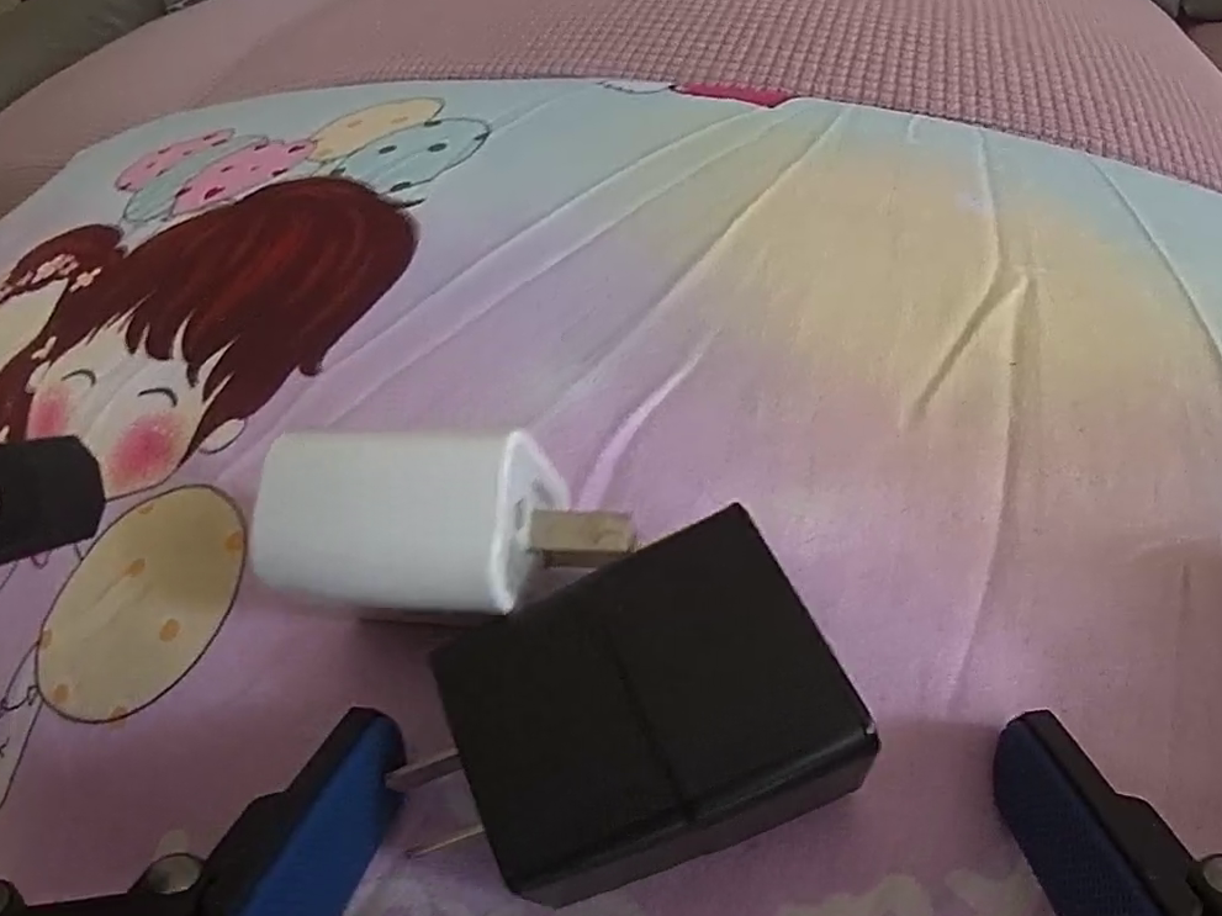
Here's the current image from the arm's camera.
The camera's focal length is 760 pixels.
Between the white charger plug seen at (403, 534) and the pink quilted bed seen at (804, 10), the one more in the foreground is the white charger plug.
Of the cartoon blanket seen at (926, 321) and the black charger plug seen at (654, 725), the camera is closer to the black charger plug.
